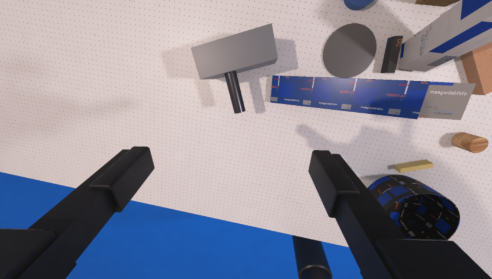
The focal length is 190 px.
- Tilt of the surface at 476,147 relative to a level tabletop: 0 degrees
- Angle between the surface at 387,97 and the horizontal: 25 degrees
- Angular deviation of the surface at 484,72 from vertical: 90 degrees
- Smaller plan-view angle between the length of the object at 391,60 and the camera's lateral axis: 90 degrees
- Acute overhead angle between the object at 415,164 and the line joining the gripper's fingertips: 16 degrees
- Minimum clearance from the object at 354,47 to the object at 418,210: 9.1 inches
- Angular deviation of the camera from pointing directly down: 19 degrees
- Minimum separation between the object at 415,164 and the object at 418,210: 0.4 inches
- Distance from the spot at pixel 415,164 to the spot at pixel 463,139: 3.4 inches
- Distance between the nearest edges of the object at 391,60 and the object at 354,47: 0.7 inches
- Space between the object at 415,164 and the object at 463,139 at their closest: 2.0 inches
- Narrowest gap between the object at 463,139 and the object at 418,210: 3.6 inches
